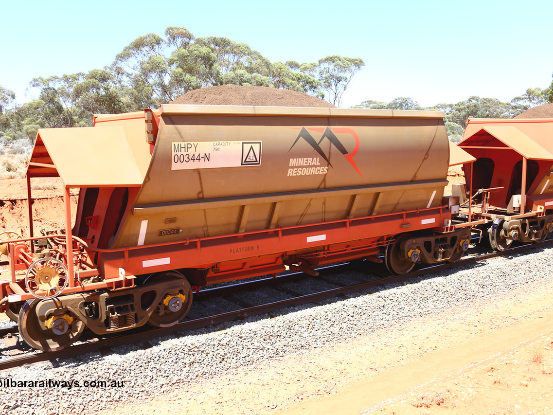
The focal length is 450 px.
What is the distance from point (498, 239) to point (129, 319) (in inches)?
417

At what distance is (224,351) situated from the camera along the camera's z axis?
7011 mm

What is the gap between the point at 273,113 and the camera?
7984mm

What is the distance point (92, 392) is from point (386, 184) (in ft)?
22.6

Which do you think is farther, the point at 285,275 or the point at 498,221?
the point at 498,221

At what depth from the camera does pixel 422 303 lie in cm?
925

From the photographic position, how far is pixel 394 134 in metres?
9.62

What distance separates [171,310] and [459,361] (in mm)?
4717

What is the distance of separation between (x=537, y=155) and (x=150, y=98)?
34446mm

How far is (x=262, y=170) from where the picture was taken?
26.1 ft

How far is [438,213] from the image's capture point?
36.8 feet

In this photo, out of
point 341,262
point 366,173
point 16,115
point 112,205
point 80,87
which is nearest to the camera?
point 112,205

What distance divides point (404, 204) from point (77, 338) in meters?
7.38

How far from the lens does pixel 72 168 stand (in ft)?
21.2

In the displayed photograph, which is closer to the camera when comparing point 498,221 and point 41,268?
point 41,268

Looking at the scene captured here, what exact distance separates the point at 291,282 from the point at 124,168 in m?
4.97

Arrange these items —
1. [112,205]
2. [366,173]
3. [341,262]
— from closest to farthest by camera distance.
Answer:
[112,205], [366,173], [341,262]

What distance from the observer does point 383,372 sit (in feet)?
22.2

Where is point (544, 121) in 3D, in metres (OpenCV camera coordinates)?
(7.85, -2.51, 13.29)

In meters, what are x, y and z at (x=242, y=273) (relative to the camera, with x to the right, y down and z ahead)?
(-0.68, 1.32, 8.93)

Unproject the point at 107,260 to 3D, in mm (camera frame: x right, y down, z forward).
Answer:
(-2630, 826, 6957)

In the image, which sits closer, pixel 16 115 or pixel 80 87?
pixel 80 87

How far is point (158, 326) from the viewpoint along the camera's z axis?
763cm
